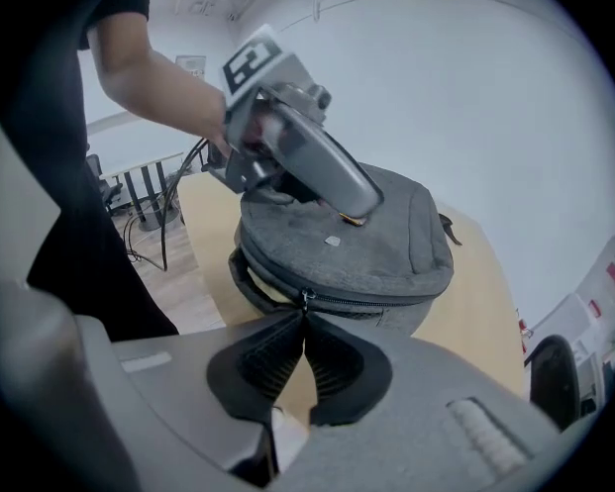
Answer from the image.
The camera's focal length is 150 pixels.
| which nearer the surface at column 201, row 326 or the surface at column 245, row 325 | The surface at column 245, row 325 |
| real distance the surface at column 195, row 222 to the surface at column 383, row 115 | 1042 millimeters |
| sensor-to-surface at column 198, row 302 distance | 856 millimeters |
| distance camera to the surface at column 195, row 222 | 229 millimeters |
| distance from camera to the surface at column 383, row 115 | 636 millimeters |
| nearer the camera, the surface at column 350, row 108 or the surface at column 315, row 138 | The surface at column 315, row 138 |
